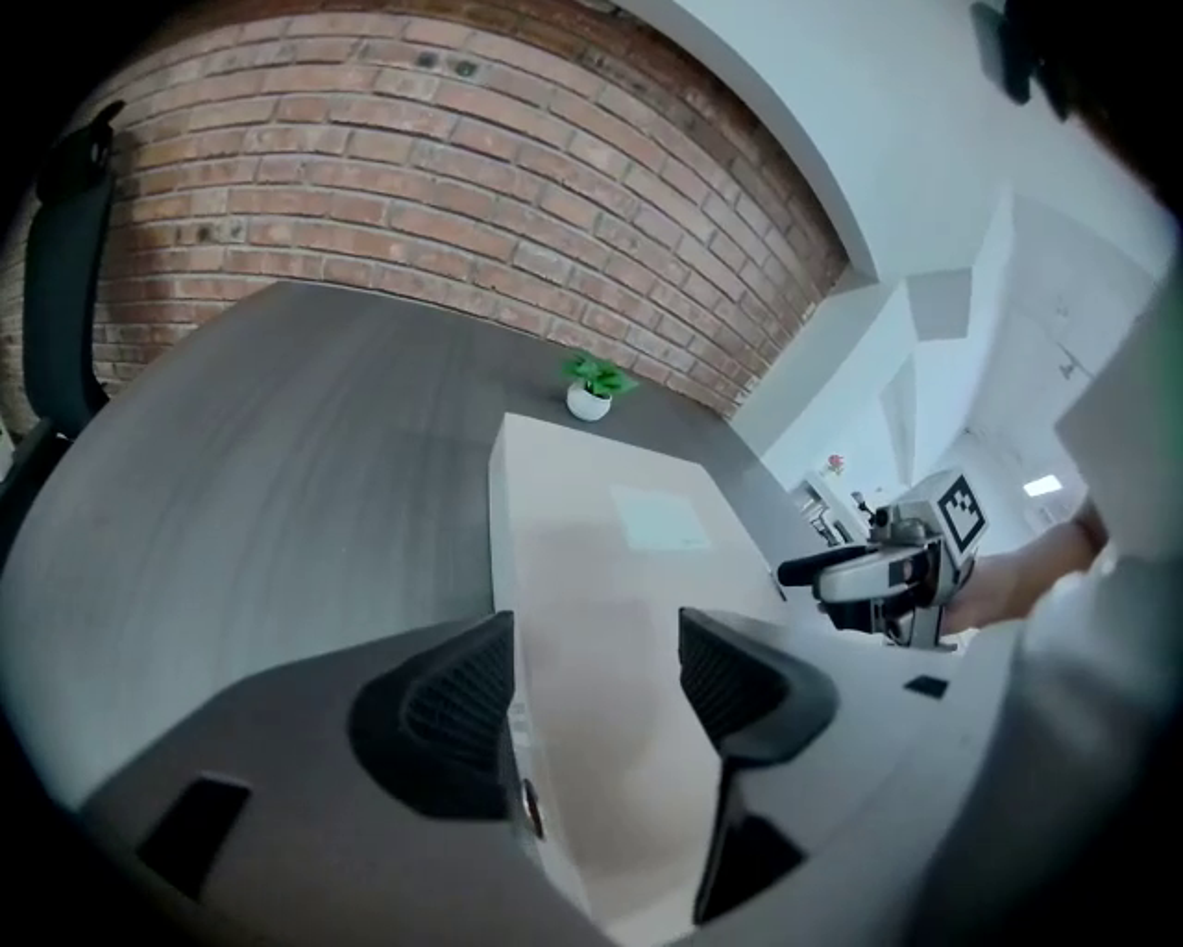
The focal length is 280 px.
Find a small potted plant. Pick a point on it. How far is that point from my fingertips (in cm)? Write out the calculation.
Where the fingertips would meet: at (614, 603), depth ≈ 11.0 cm
Small potted plant: at (597, 380), depth ≈ 34.9 cm
Forward = object depth - fingertip depth = 34.9 - 11.0 = 23.9 cm
Right of the fingertips ≈ -0.4 cm
Down from the fingertips ≈ -17.6 cm
Total distance = sqrt(forward^2 + right^2 + down^2) = sqrt(23.9^2 + (-0.4)^2 + (-17.6)^2) = 29.7 cm
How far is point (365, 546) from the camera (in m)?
0.15
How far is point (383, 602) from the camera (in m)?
0.13
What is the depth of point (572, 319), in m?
0.56
